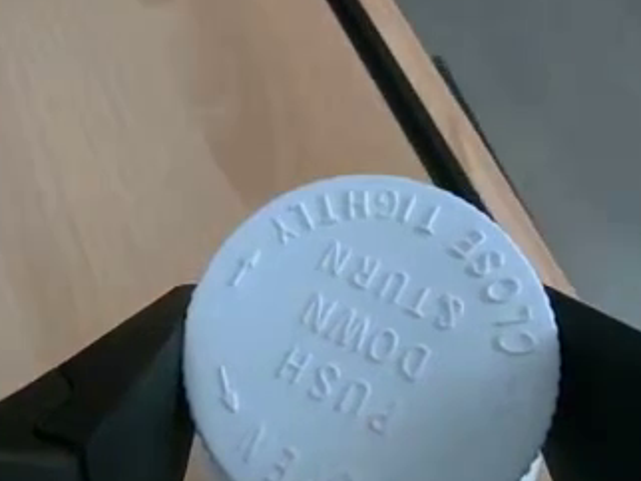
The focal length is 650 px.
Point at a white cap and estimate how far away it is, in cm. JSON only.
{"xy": [371, 354], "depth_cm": 8.4}
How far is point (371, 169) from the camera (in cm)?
24.0
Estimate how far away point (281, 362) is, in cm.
8.5
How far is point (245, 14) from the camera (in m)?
0.258
